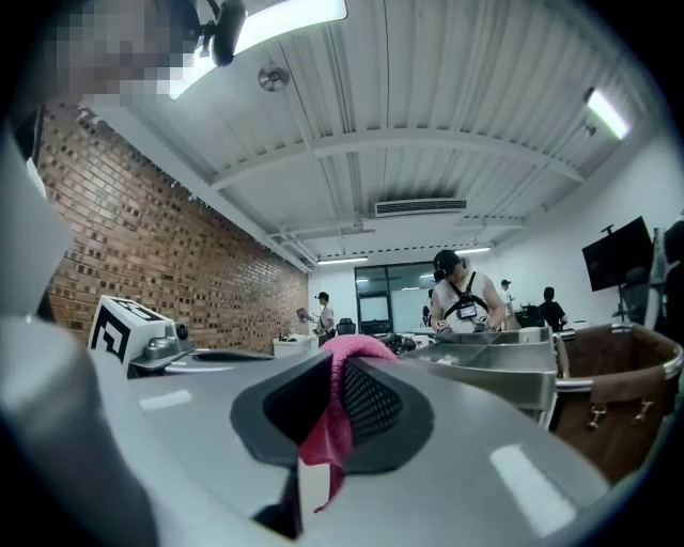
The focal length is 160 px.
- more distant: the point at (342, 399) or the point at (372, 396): the point at (342, 399)
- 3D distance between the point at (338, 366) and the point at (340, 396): 0.9 inches
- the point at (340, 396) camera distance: 3.5 inches
